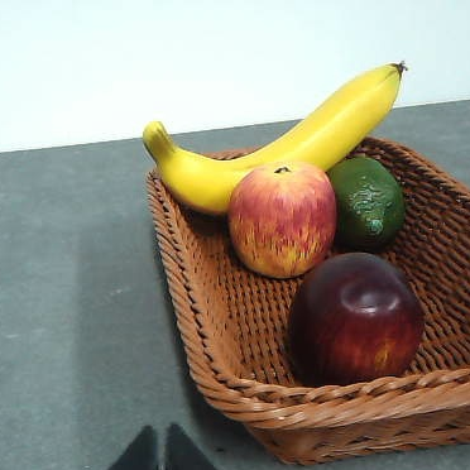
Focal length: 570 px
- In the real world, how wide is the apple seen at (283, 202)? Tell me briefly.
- Just about 0.066 m.
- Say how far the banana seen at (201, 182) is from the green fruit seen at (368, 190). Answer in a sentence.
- It comes to 0.109 m.
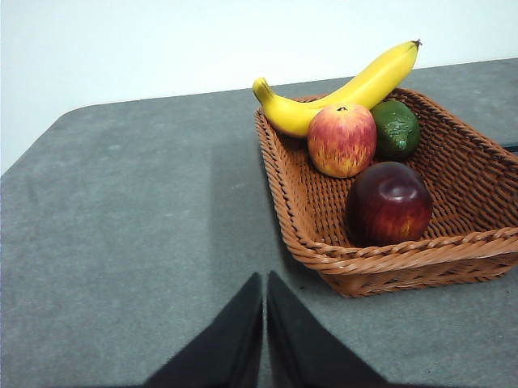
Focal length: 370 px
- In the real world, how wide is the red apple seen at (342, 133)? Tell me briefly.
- Just about 0.065 m.
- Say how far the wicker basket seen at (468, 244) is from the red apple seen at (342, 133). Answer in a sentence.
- It comes to 0.162 m.
